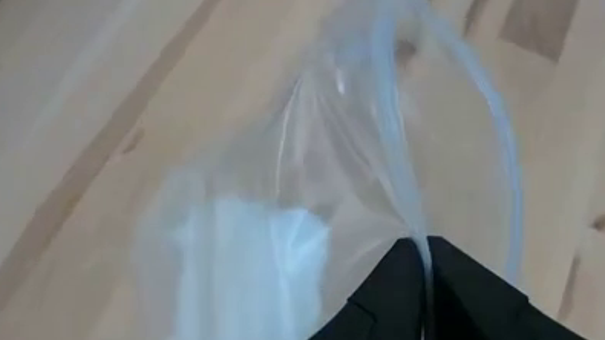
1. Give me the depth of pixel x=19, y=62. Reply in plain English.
The camera is 311 mm from pixel x=19, y=62.
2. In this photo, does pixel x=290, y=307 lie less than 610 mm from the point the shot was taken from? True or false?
True.
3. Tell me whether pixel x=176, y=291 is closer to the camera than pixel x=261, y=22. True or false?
True.
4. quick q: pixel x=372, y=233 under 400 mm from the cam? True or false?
True.
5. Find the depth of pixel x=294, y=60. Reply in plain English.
I'd say 315 mm.
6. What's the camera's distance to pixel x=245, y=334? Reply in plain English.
Somewhere near 252 mm.
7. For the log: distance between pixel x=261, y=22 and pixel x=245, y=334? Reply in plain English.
Straight line: 192 mm.
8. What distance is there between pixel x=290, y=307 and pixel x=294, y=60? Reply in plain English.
It's about 151 mm.
